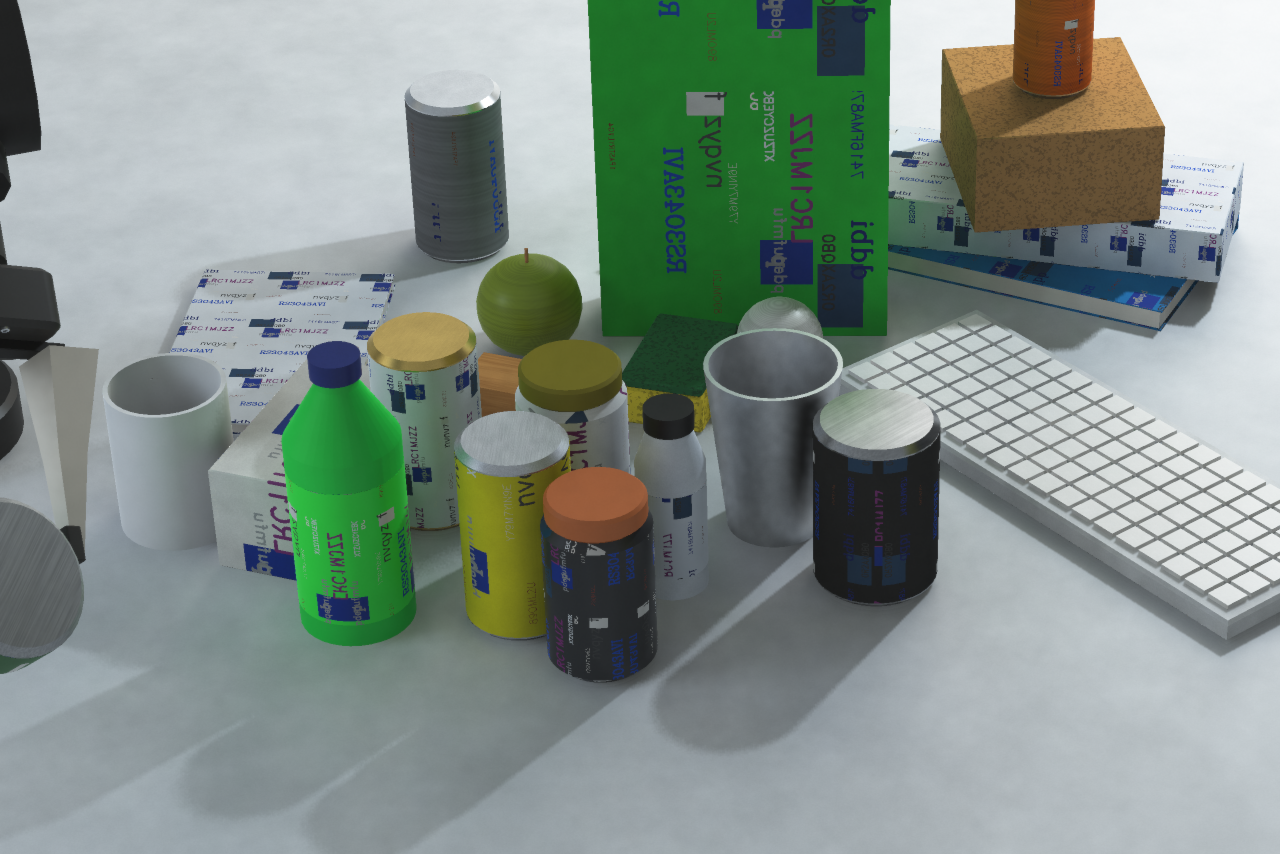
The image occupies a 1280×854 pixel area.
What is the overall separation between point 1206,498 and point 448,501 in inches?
18.12

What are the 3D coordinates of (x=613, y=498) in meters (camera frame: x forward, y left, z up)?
(1.792, 0.015, -0.040)

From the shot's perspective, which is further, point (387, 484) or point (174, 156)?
point (174, 156)

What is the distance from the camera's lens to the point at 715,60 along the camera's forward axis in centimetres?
204.5

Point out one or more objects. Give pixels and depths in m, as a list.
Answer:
- can [427, 404]: 1.917 m

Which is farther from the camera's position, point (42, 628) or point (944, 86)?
point (944, 86)

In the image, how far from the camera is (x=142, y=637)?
1.89 meters

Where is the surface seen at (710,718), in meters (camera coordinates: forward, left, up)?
(1.804, -0.040, -0.164)

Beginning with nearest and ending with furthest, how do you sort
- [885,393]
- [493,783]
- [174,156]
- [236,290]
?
[493,783] → [885,393] → [236,290] → [174,156]

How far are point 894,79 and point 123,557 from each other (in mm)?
804

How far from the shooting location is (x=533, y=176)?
2357mm

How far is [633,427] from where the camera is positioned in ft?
6.77

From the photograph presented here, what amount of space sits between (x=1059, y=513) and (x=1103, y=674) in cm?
14.4

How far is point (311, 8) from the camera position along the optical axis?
8.578 feet

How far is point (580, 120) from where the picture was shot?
7.975ft

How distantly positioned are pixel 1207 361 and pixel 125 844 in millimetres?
800

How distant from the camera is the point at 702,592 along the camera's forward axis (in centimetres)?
190.7

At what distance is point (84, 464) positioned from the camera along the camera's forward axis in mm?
1670
